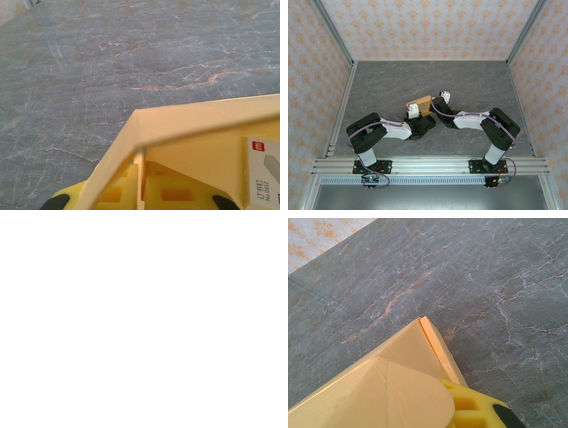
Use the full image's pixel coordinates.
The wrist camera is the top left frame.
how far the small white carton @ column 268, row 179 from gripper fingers 112 mm
